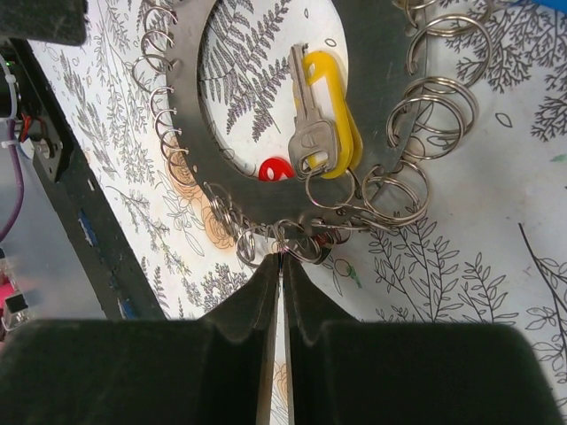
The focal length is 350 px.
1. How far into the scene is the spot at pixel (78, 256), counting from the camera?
37.4 centimetres
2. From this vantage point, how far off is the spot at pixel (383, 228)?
13.5 centimetres
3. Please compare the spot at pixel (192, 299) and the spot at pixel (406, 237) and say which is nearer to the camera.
the spot at pixel (406, 237)
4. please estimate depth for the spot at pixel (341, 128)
12.7 centimetres
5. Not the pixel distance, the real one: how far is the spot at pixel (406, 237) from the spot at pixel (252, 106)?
9.0 centimetres
